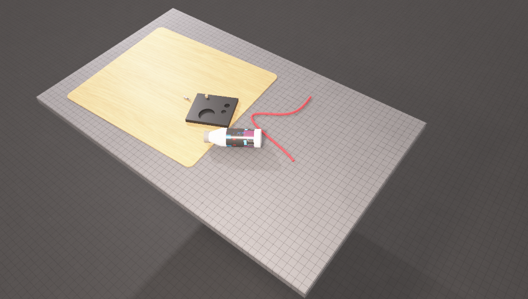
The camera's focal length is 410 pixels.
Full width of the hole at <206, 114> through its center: 0.045 meters
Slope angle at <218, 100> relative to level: 0 degrees
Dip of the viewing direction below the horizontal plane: 51 degrees
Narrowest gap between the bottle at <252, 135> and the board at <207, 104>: 0.030 meters
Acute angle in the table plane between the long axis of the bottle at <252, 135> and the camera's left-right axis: 4 degrees
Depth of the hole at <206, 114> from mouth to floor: 0.007 meters
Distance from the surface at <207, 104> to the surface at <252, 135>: 0.199 meters
